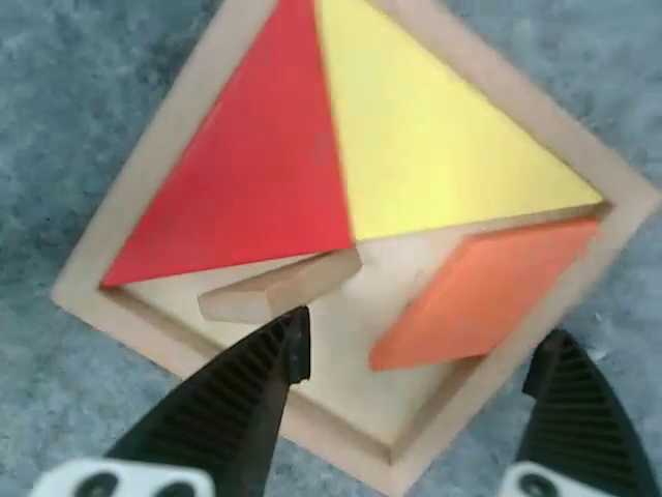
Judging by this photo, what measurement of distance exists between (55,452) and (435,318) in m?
0.13

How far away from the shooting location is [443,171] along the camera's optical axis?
0.12 meters

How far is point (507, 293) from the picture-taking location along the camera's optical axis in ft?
0.44

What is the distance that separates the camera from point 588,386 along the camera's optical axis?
0.321ft

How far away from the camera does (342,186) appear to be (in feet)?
0.40

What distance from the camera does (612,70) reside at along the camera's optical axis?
0.13 metres

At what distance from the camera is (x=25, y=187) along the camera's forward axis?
126mm

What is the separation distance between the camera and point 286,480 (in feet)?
0.51

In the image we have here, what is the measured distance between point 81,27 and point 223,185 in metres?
0.05

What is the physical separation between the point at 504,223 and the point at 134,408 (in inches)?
4.90

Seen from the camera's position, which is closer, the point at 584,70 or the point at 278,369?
the point at 278,369

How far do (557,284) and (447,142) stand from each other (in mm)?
53

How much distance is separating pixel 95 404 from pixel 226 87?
0.341 feet

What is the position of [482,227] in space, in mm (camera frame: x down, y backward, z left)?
(-6, -133, -40)

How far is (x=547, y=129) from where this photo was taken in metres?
0.12

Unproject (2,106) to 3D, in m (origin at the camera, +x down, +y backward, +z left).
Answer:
(-0.037, -0.120, 0.088)

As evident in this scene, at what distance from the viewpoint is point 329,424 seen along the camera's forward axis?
0.483ft

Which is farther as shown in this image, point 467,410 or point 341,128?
point 467,410

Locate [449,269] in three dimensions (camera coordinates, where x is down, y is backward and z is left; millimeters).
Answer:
(6, -134, -31)

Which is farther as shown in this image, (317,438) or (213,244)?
(317,438)

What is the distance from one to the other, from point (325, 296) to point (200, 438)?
0.201 ft
